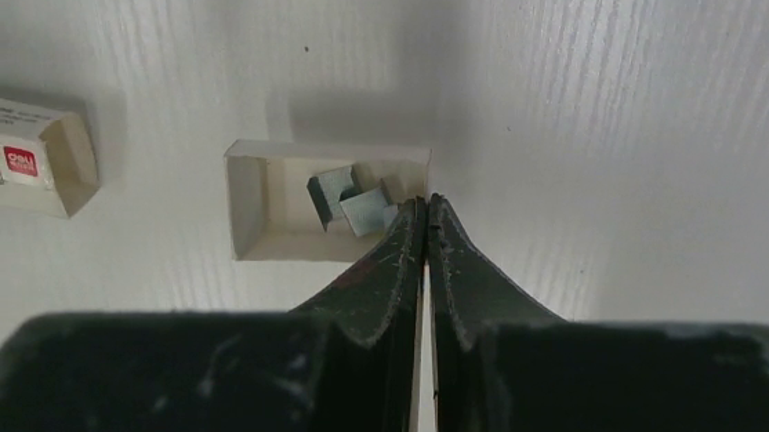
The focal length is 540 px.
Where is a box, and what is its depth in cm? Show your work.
Location: (47, 159)
Endpoints: (49, 109), (49, 214)
Apparent size = 214 - 109 = 105 px
True size: about 3.0 cm
Distance = focal length * true size / apparent size = 540 * 3.0 / 105 = 15.4 cm
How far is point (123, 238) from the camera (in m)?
0.179
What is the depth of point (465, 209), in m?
0.169
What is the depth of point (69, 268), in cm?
18.6
